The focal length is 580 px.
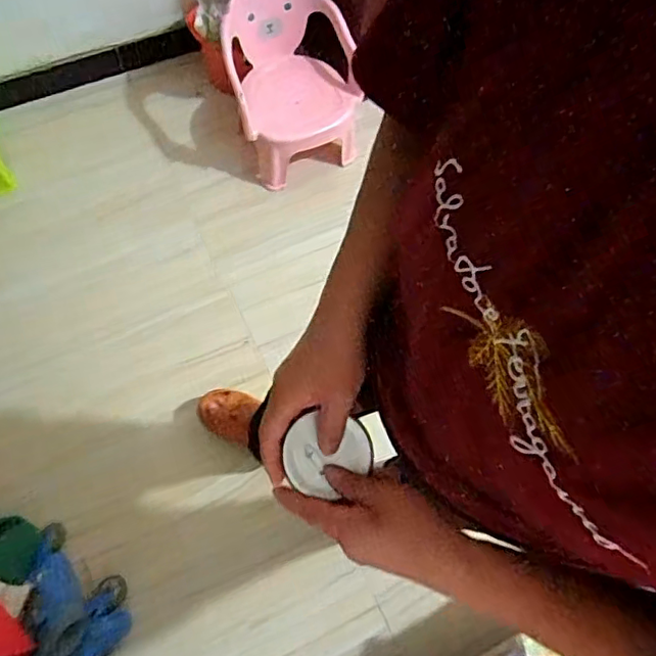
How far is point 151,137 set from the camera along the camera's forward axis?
5.388 feet

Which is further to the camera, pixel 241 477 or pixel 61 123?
pixel 61 123

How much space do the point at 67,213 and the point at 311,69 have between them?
30.79 inches

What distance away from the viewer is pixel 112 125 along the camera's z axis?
1646 mm

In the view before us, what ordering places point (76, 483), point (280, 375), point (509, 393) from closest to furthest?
1. point (509, 393)
2. point (280, 375)
3. point (76, 483)

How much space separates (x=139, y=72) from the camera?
1.74 m

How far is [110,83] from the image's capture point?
173.2cm

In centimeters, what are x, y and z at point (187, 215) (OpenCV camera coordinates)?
(-39.5, -31.6, 157.4)

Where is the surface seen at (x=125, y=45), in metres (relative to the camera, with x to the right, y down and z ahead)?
(-0.630, -0.877, 1.683)

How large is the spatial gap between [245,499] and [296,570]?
180 mm

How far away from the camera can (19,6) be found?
143.4 cm

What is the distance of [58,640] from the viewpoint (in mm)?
1072

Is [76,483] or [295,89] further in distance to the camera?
[295,89]

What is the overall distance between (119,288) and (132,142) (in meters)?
0.48

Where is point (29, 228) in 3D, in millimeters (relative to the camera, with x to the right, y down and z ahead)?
(-810, -268, 1486)

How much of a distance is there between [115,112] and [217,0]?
450 millimetres

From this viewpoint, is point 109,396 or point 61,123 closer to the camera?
point 109,396

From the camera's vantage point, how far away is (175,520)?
4.173 feet

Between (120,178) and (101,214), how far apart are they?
0.12 meters

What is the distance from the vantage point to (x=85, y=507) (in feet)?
4.10

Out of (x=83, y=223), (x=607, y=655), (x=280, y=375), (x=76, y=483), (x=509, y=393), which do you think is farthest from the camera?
(x=83, y=223)

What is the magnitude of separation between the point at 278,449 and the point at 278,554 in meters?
0.92

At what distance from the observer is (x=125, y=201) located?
61.41 inches
